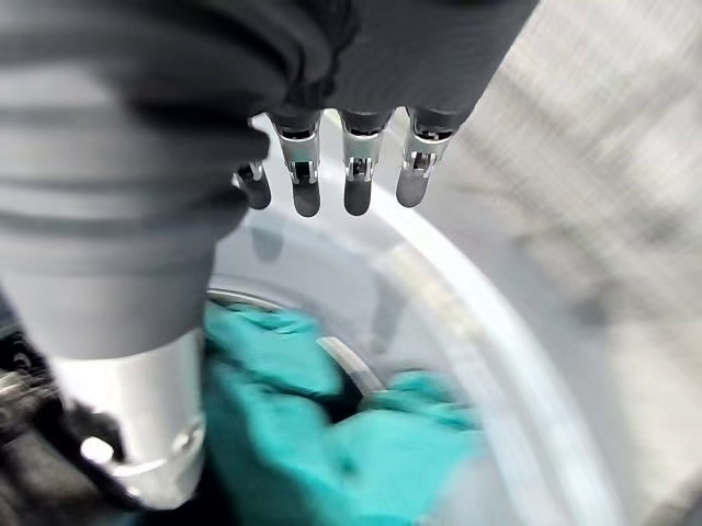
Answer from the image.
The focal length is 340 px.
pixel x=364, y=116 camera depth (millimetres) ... 118
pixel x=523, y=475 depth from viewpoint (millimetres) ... 224
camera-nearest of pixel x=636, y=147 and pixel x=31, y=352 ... pixel x=31, y=352
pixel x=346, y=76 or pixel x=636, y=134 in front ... pixel x=346, y=76
